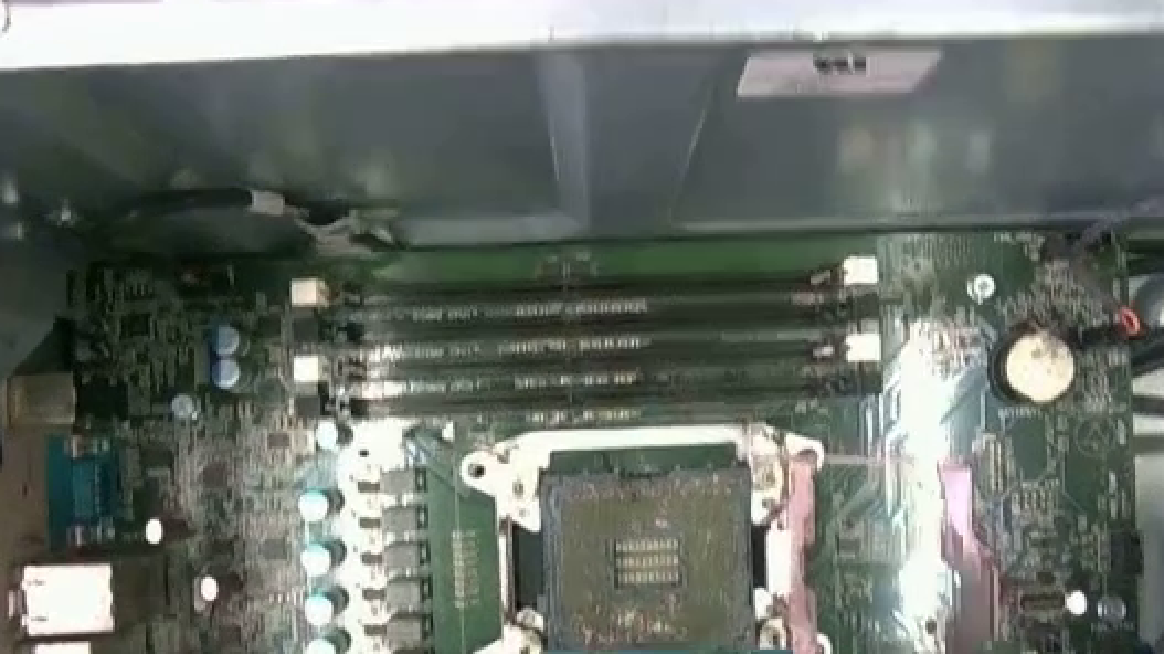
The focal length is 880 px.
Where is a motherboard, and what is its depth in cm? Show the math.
Pixel: (350, 484)
Edge pixels: (19, 585), (1138, 547)
Span in the image = √((1138 - 19)² + (585 - 547)²) = 1120 px
Real span ≈ 30.3 cm
Distance = focal length · real span / span in the image = 880 · 30.3 / 1120 = 23.8 cm
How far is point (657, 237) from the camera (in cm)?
24.8
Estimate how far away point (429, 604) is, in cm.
25.0
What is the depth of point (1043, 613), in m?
0.25
